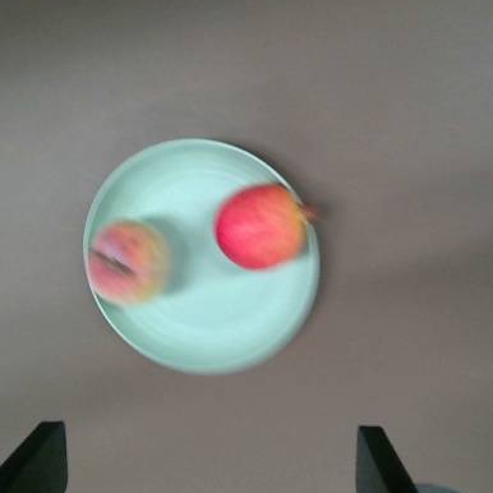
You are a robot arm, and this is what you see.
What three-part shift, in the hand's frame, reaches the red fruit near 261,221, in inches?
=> right by 0.9, up by 2.3, forward by 9.9
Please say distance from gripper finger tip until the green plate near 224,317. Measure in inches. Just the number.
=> 13.3
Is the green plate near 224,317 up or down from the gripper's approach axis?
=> down
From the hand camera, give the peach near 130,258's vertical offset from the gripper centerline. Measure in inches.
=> up by 0.9
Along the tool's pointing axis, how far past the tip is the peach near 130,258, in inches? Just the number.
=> 11.2
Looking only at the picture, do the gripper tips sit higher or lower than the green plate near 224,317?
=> lower
